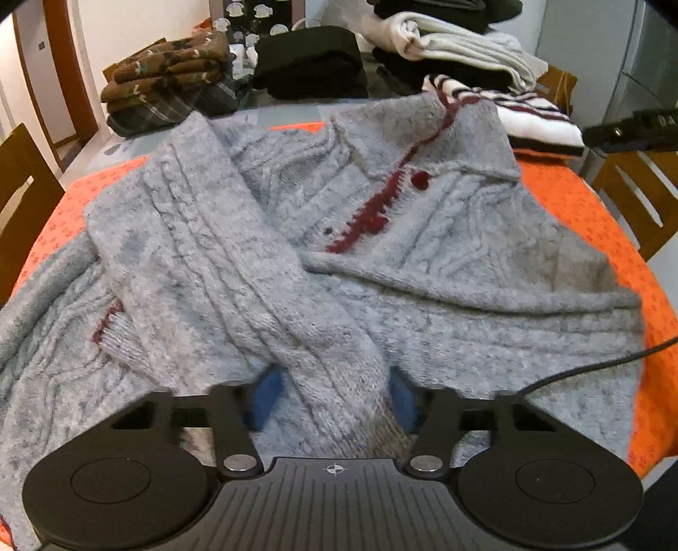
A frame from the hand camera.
the surface at (339, 137) / the surface at (319, 142) distance: 1 inch.
nearer the camera, the surface at (420, 375) or the surface at (339, 137): The surface at (420, 375).
distance from camera to the surface at (567, 395): 6 inches.
measured depth of the surface at (359, 412): 6 inches.
the surface at (370, 96) distance from lens: 19 inches.
the surface at (319, 142) depth: 11 inches.
the surface at (439, 59) depth value: 15 inches.
